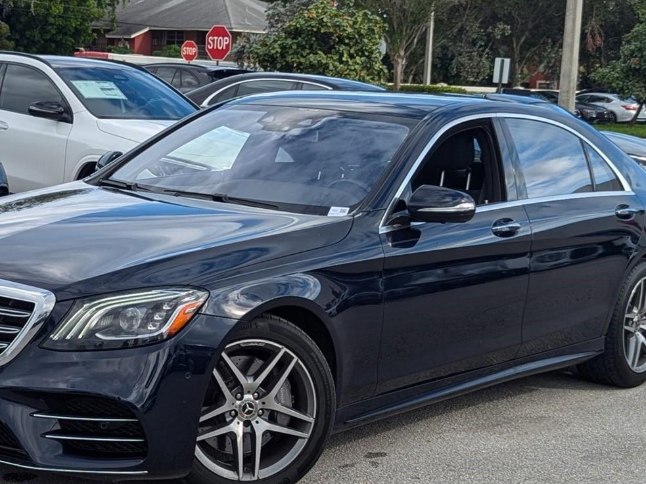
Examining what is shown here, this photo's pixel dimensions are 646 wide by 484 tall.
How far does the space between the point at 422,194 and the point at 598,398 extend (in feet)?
6.78

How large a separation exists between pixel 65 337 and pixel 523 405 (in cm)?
302

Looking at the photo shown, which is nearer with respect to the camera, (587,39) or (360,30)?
(360,30)

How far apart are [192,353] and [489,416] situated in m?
2.35

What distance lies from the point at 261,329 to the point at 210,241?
44 centimetres

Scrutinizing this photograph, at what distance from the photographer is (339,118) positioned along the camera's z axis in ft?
20.0

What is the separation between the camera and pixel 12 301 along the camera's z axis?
455 centimetres

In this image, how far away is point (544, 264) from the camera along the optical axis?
631 centimetres

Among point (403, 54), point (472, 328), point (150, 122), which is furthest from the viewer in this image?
point (403, 54)

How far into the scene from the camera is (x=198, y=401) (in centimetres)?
459

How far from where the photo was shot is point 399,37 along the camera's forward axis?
133 ft

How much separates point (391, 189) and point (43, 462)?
2006 millimetres

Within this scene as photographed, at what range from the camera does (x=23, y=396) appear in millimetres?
4466

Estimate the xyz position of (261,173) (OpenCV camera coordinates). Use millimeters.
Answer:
(-280, -312, 5840)

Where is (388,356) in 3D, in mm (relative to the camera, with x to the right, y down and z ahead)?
(279, 485, 5406)

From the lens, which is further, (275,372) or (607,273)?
(607,273)

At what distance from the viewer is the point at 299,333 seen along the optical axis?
4.93 meters

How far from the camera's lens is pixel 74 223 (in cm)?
522

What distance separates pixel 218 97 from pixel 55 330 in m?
11.2

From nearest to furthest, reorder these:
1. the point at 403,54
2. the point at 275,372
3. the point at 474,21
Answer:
the point at 275,372 → the point at 403,54 → the point at 474,21

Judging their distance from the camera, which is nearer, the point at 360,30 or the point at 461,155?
the point at 461,155

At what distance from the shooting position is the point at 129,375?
4457 millimetres

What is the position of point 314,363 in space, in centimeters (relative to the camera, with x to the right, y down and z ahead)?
(-3, 47, 497)
